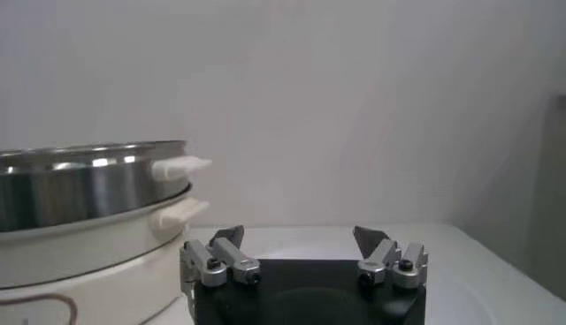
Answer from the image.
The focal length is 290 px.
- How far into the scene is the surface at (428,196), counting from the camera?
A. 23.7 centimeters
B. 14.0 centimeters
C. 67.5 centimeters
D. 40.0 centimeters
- C.
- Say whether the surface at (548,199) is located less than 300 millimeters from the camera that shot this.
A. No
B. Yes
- A.
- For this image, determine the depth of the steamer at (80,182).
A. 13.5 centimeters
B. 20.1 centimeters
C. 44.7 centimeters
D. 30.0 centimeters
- D.
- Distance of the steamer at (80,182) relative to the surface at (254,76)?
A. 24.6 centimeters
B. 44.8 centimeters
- B.
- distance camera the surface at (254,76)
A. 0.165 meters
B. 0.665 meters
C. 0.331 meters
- B.
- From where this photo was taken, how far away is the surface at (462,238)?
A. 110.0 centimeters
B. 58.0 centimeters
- B.
